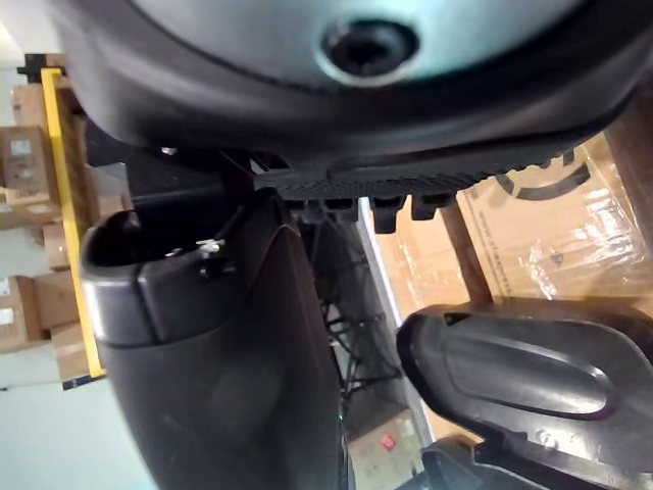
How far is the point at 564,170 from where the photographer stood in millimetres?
224

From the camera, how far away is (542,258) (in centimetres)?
25.2

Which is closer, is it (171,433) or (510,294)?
(171,433)

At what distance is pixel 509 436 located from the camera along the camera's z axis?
0.317m

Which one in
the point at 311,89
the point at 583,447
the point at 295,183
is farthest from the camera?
the point at 583,447

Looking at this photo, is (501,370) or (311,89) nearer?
(311,89)

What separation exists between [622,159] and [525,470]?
0.294m

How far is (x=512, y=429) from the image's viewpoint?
1.022ft

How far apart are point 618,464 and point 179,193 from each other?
0.358 m

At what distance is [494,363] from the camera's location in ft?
1.008

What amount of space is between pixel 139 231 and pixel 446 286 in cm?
33.6

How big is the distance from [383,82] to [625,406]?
0.987 ft

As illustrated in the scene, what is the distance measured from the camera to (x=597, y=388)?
23.2 cm

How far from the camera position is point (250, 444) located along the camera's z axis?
0.065 m

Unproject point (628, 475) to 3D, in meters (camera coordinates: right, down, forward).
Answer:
(0.230, 0.176, 0.230)

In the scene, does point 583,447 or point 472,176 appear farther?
point 583,447

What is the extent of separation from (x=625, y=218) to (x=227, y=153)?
25.1 centimetres

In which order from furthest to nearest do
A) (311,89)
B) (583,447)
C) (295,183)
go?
1. (583,447)
2. (295,183)
3. (311,89)

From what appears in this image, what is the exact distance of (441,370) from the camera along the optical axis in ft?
1.257

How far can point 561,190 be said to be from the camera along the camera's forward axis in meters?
0.229

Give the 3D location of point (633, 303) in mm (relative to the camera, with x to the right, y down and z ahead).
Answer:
(202, 36, 205)

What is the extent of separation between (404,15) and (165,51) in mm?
36

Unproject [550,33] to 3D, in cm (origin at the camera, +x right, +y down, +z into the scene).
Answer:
(3.3, -3.3, 4.6)
